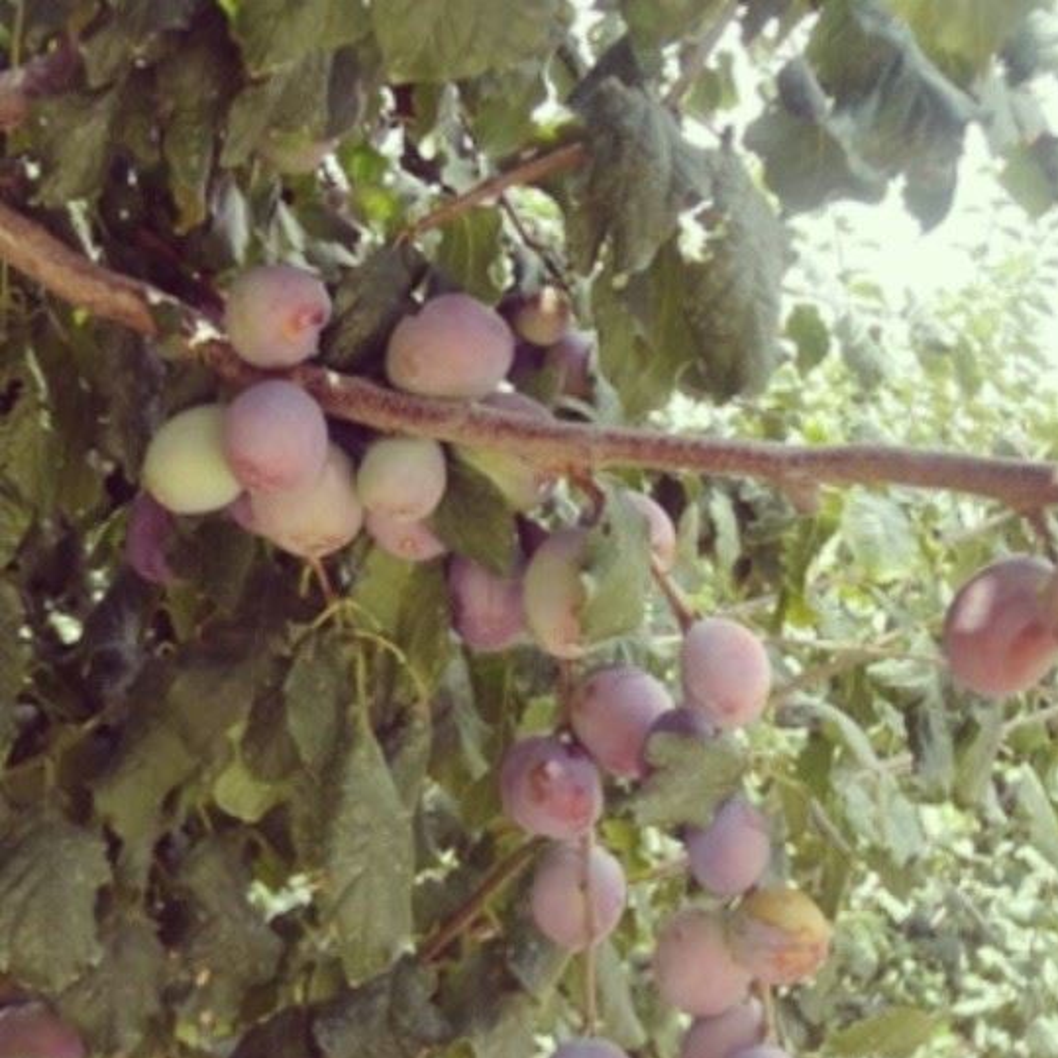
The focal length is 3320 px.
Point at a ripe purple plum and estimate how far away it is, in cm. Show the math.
Location: (1002, 629)
Endpoints: (984, 695), (1023, 556)
Span in pixels = sqrt((1023 - 984)^2 + (695 - 556)^2) = 144 px
Physical span ≈ 3.9 cm
Depth = focal length * physical span / span in pixels = 3320 * 3.9 / 144 = 89.9 cm
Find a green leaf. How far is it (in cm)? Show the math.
Location: (366, 854)
Endpoints: (358, 711), (371, 976)
Span in pixels = sqrt((371 - 358)^2 + (976 - 711)^2) = 265 px
Physical span ≈ 8.2 cm
Depth = focal length * physical span / span in pixels = 3320 * 8.2 / 265 = 102.7 cm
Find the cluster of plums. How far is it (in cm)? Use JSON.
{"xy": [689, 935], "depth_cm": 109.2}
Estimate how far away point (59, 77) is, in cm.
103.2
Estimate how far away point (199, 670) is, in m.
1.075
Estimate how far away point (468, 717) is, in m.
1.181
